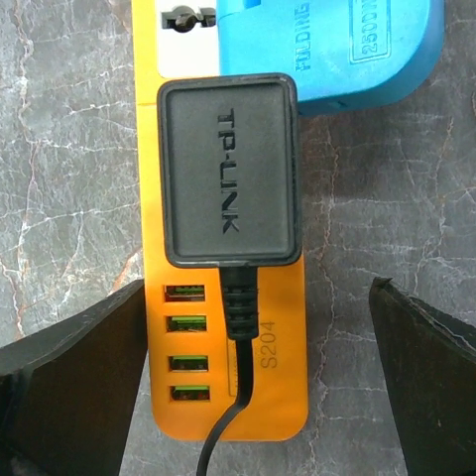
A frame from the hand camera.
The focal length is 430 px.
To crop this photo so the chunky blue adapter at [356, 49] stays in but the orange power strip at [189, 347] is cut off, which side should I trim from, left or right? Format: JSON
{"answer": "left"}
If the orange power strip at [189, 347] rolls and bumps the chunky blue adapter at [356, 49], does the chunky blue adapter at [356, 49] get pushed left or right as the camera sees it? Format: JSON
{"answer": "right"}
